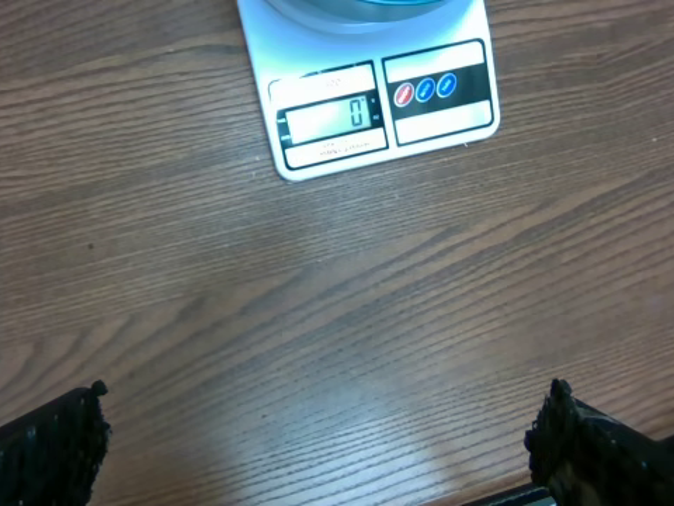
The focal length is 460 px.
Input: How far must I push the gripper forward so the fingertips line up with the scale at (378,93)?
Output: 23.5 centimeters.
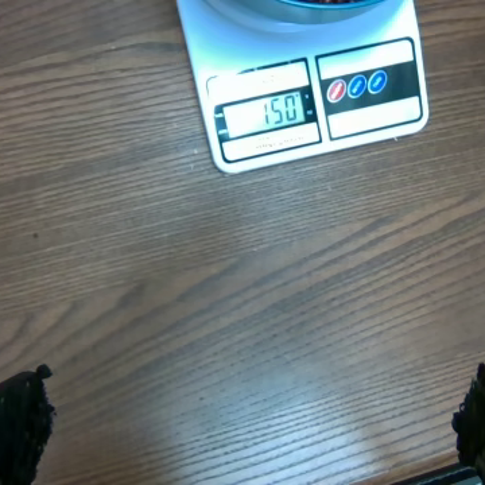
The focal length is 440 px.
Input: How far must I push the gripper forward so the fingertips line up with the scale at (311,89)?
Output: 23.6 centimeters.
